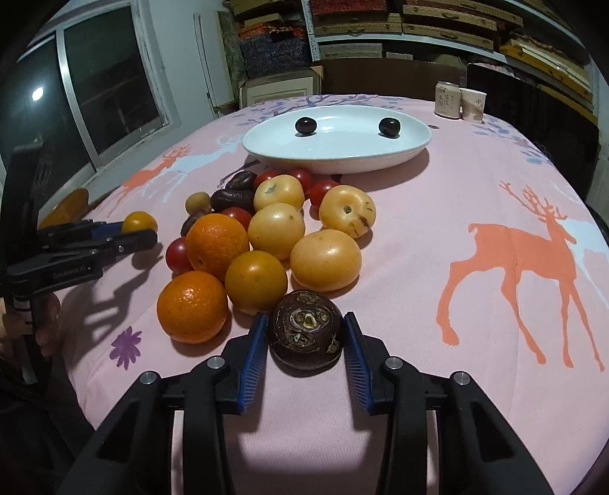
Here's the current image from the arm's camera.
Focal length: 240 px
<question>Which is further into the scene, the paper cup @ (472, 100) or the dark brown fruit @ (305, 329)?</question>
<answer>paper cup</answer>
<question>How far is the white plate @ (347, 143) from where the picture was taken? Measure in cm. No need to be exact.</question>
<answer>29</answer>
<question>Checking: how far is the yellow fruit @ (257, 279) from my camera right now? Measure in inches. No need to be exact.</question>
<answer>5</answer>
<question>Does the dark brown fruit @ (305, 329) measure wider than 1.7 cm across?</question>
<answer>Yes.</answer>
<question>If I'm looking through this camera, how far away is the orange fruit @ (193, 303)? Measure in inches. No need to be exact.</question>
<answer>4</answer>
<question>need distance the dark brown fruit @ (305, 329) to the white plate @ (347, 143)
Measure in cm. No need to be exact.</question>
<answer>28</answer>
